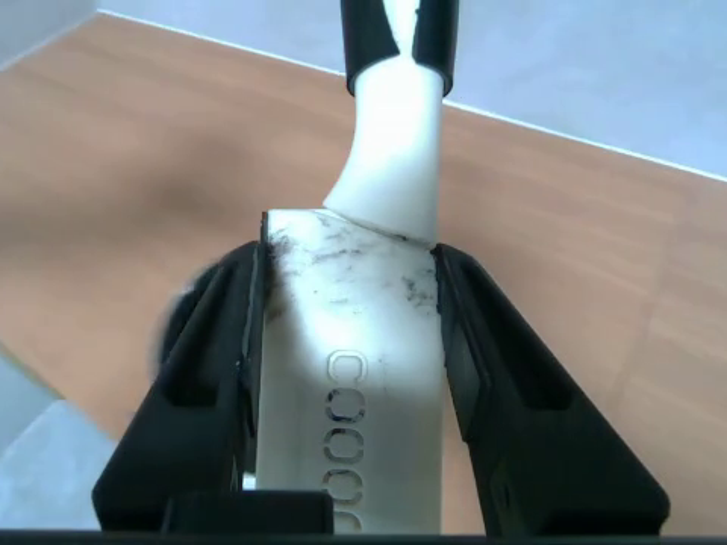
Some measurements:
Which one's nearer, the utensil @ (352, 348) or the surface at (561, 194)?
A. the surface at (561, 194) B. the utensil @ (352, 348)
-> B.
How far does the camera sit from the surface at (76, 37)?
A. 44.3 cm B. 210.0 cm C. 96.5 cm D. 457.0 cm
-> C.
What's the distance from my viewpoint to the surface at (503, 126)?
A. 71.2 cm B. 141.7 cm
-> A.
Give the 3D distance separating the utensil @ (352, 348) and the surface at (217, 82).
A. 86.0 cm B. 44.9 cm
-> A.
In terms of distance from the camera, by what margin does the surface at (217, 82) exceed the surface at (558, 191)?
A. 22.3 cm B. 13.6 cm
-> A.
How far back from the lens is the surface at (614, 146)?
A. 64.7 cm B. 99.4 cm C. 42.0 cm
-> A.
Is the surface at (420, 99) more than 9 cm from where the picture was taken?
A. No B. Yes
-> B.
